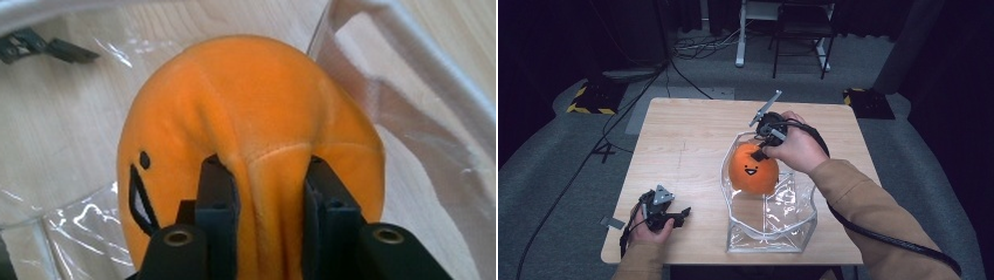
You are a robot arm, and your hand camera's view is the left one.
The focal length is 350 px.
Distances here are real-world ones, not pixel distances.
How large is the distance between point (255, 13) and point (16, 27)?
7.82 inches

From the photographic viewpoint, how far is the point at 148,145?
0.129 m

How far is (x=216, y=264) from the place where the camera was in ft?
0.256

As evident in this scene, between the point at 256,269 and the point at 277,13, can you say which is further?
the point at 277,13

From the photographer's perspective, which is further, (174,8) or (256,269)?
(174,8)

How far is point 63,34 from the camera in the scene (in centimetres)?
32.2

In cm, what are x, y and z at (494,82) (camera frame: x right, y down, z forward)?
(22.1, -5.1, 32.5)

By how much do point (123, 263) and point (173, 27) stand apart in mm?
214

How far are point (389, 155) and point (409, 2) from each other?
14.6 centimetres

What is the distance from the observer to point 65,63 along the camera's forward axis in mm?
317

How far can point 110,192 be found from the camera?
11.64 inches

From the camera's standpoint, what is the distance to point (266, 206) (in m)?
0.091

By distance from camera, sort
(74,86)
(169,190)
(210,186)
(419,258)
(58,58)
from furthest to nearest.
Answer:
(74,86), (58,58), (169,190), (210,186), (419,258)

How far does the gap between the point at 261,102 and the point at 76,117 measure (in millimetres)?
259

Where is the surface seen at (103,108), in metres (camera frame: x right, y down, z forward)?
(-0.130, -0.028, 0.310)

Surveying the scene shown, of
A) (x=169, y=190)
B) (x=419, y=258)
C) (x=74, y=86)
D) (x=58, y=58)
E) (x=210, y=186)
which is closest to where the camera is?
(x=419, y=258)

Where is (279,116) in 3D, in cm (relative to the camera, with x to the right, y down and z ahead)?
(0.9, -0.6, 9.9)

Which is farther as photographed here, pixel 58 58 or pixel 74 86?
pixel 74 86

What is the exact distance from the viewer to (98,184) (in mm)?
297

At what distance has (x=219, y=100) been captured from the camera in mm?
102

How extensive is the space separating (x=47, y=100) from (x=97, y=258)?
14.8 centimetres

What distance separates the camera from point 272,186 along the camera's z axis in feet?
0.300

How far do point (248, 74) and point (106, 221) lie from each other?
0.772 ft
